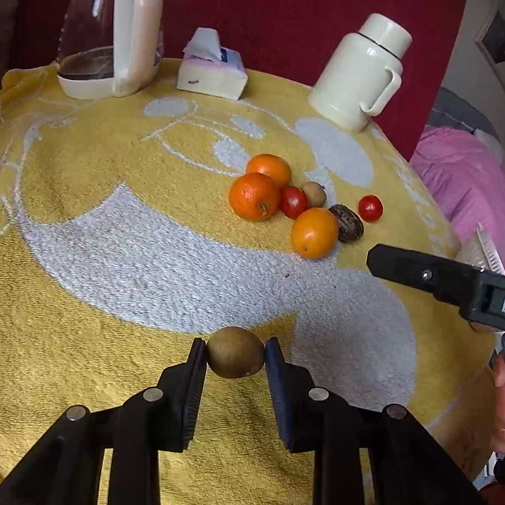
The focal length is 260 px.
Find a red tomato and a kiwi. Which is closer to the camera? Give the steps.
Red tomato: at (293, 199), depth ≈ 21.2 cm
Kiwi: at (236, 351), depth ≈ 11.6 cm
Comparison: 11.6 < 21.2
Closer to the camera: kiwi
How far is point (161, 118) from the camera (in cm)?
23.8
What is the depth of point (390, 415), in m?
0.06
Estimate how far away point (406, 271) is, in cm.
11.4
